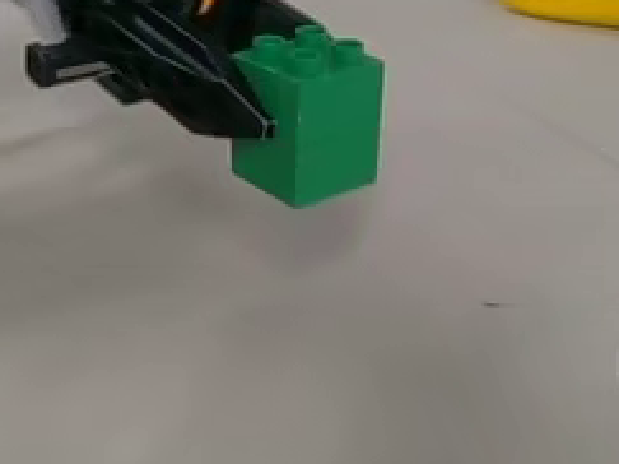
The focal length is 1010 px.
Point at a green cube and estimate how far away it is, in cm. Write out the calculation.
Position in the image: (319, 85)
Opposite edges: (302, 205), (312, 30)
Size in the image = √((312 - 302)² + (205 - 30)²) = 175 px
Physical size ≈ 5.6 cm
Distance from the camera = focal length · physical size / size in the image = 1010 · 5.6 / 175 = 32.3 cm
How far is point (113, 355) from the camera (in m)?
0.295
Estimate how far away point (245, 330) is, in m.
0.309
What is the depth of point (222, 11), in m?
0.355
